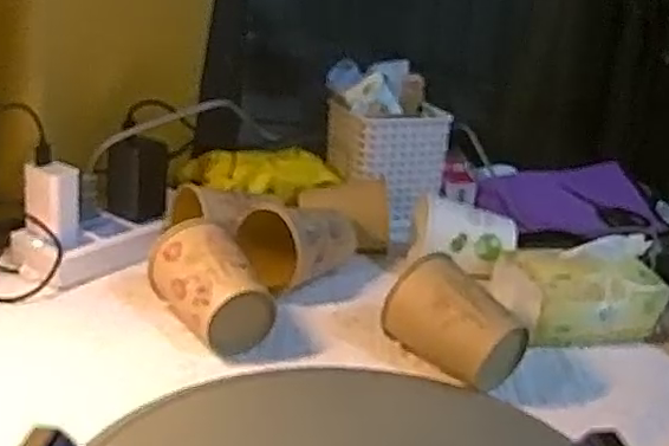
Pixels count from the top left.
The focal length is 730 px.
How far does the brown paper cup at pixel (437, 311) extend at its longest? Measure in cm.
9.8 centimetres
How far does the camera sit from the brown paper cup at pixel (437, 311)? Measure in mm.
461 millimetres
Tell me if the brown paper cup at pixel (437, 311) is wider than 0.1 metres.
no
